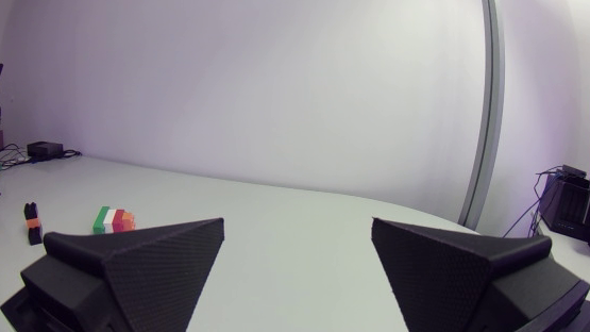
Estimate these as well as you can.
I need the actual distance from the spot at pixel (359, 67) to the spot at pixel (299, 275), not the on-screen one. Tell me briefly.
~25.1 inches
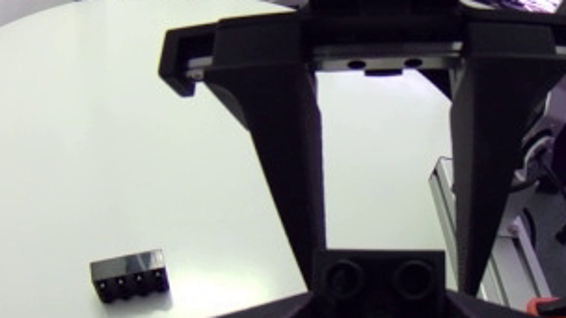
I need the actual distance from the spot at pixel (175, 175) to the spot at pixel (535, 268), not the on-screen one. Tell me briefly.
~14.8 inches
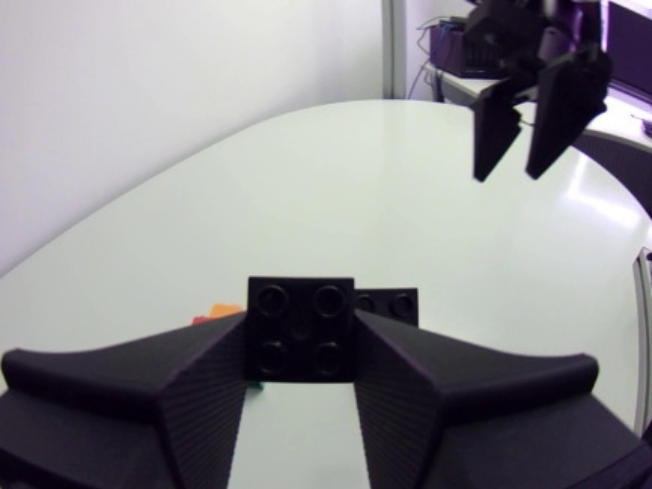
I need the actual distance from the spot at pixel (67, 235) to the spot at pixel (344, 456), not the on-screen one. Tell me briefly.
~22.5 inches
